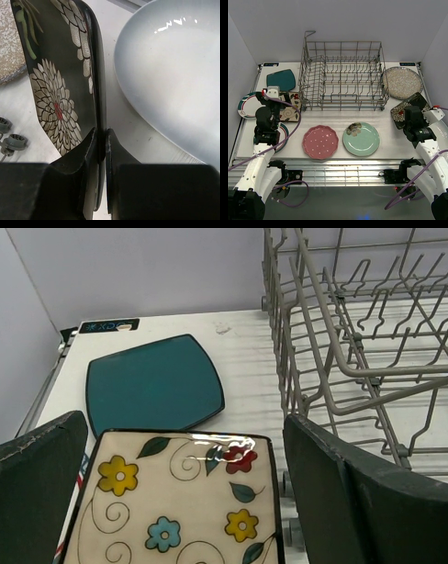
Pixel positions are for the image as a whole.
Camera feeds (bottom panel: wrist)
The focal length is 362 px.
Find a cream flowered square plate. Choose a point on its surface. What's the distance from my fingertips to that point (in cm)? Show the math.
Where the fingertips would meet: pixel (183, 421), depth ~ 14.9 cm
Cream flowered square plate: pixel (175, 522), depth ~ 36.9 cm
Forward = object depth - fingertip depth = 36.9 - 14.9 = 22.0 cm
Right of the fingertips ~ -1.5 cm
Down from the fingertips ~ 13.0 cm
Total distance = sqrt(forward**2 + right**2 + down**2) = sqrt(22.0**2 + (-1.5)**2 + 13.0**2) = 25.6 cm
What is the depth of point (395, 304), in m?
0.58
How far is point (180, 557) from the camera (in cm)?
34.6
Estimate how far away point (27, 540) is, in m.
0.10
